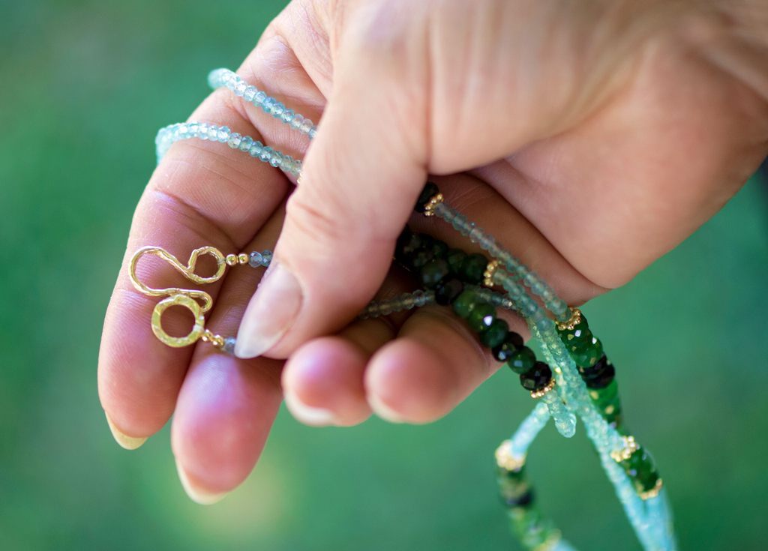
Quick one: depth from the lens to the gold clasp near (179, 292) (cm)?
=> It's about 18.2 centimeters away.
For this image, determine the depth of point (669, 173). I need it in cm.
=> Somewhere near 17.9 centimeters.
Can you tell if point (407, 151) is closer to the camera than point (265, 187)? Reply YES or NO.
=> YES
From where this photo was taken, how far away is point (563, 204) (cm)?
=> 19.1 centimeters or so.
